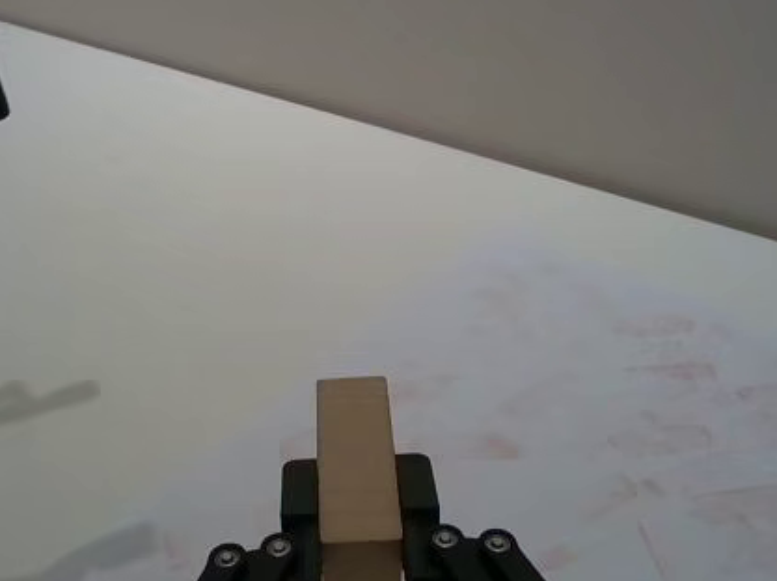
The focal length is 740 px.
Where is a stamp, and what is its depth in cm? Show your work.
Pixel: (358, 475)
Edge pixels: (318, 494), (400, 489)
Span in the image = √((400 - 318)² + (494 - 489)²) = 82 px
Physical span ≈ 1.9 cm
Depth = focal length · physical span / span in the image = 740 · 1.9 / 82 = 17.1 cm
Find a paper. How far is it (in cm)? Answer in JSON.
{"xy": [638, 405], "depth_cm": 30.7}
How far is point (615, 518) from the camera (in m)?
0.264
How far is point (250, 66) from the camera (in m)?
0.553
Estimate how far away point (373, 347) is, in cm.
33.6
